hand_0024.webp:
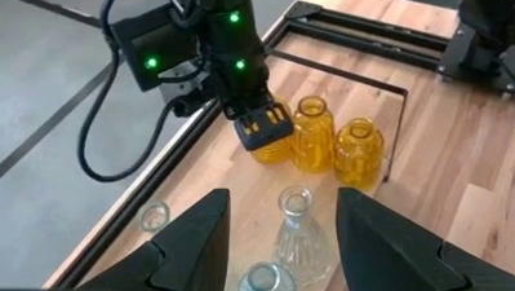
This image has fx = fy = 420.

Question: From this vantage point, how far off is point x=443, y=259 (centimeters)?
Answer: 6.9 cm

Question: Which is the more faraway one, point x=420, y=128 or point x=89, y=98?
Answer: point x=89, y=98

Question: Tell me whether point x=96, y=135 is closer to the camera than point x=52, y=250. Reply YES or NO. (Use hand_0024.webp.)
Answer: NO

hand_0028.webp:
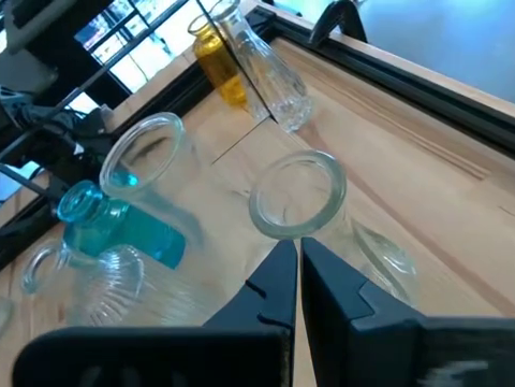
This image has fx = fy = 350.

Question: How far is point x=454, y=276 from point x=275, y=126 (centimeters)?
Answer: 20.4 cm

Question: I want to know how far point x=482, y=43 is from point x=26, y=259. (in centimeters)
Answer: 172.8 cm

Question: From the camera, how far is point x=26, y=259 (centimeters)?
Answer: 52.0 cm

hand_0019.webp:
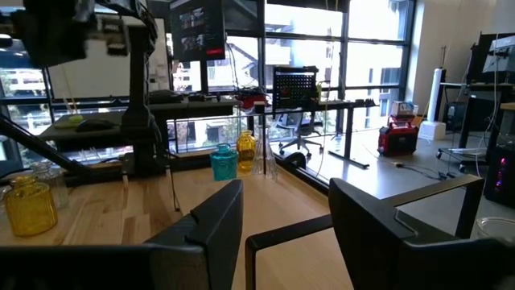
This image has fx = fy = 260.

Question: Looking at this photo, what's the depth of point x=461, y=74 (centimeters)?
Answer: 449.7 cm

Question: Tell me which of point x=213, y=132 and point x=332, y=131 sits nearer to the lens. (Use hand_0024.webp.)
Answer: point x=332, y=131

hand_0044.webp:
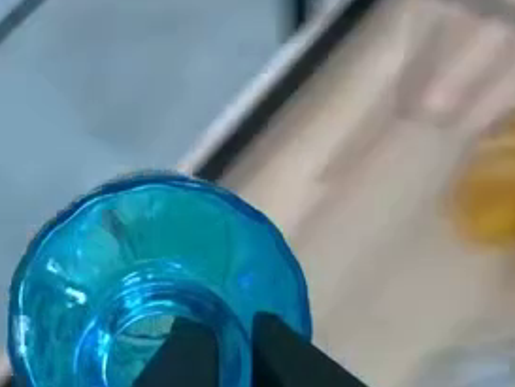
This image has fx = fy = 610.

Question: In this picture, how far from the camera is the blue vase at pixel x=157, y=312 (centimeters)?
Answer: 10.4 cm

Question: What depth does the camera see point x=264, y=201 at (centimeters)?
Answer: 55.5 cm

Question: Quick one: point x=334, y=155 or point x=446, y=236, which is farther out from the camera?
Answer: point x=334, y=155

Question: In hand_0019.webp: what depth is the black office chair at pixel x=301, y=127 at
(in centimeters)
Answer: 360.9 cm

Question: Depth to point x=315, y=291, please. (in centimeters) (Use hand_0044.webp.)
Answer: 47.3 cm

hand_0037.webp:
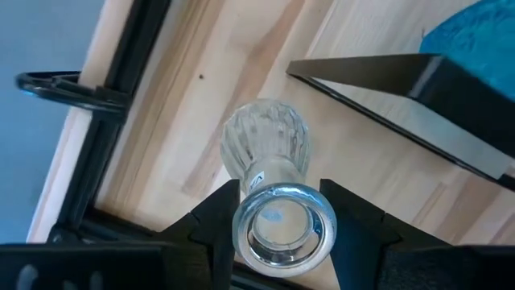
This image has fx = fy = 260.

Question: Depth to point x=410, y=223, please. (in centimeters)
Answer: 28.1 cm

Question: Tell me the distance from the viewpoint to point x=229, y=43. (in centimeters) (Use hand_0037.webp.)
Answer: 21.7 cm

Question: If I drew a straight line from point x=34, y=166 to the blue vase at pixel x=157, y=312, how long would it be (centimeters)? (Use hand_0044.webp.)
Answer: 164.0 cm

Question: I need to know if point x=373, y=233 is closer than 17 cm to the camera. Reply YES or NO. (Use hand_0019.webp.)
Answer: YES

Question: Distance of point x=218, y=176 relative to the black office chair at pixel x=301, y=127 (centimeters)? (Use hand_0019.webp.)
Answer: 304.6 cm

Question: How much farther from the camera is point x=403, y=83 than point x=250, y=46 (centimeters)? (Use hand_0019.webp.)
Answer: 113.0 cm

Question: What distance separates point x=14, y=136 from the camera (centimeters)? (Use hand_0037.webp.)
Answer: 94.6 cm

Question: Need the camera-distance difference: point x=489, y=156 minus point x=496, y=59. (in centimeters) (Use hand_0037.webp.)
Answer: 9.9 cm

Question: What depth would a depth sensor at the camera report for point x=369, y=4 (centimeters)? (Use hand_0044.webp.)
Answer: 63.4 cm

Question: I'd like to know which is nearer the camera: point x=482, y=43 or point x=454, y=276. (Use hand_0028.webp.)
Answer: point x=454, y=276

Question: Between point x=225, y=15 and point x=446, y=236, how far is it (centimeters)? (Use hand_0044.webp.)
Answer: 146.7 cm

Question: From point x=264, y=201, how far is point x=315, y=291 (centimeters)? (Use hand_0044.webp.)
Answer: 11.3 cm

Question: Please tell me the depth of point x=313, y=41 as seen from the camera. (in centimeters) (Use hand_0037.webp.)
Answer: 18.3 cm

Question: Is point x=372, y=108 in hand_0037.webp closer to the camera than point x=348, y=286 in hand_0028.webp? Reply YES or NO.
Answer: NO

